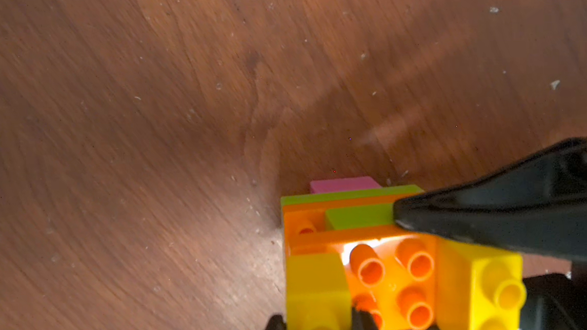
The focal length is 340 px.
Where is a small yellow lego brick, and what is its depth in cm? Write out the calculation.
Location: (481, 292)
Endpoints: (435, 303), (520, 308)
Size in pixels = √((520 − 435)² + (308 − 303)²) = 85 px
Real size ≈ 2.5 cm
Distance from the camera = focal length × real size / size in pixels = 340 × 2.5 / 85 = 10.0 cm
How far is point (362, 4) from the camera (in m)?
0.17
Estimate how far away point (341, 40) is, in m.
0.17
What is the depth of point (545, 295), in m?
0.13
